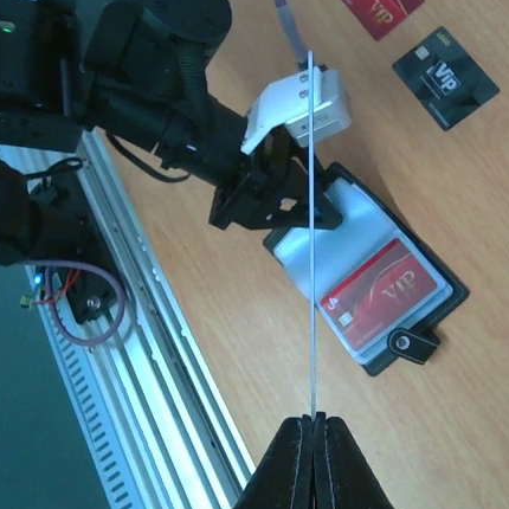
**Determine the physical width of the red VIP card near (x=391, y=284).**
5.3 cm wide.

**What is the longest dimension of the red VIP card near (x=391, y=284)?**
Roughly 8.5 cm.

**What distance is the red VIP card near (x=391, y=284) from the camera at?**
I'd estimate 37.4 cm.

